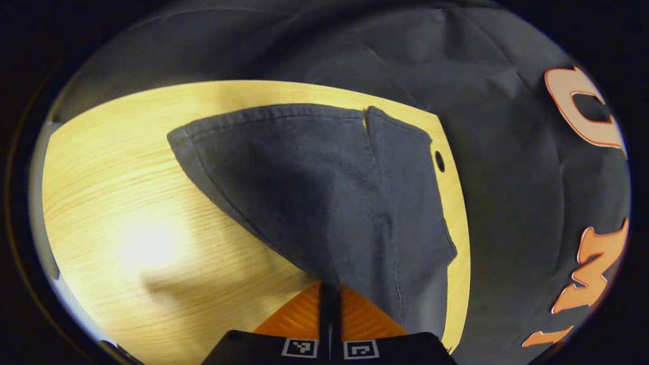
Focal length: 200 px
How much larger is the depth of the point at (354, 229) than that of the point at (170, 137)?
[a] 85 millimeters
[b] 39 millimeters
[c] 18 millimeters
a
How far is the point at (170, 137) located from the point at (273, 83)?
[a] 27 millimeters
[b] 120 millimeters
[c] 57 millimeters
b
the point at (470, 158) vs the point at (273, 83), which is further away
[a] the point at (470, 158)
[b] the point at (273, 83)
a
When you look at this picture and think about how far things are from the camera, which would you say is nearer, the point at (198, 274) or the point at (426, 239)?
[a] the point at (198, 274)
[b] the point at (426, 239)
a
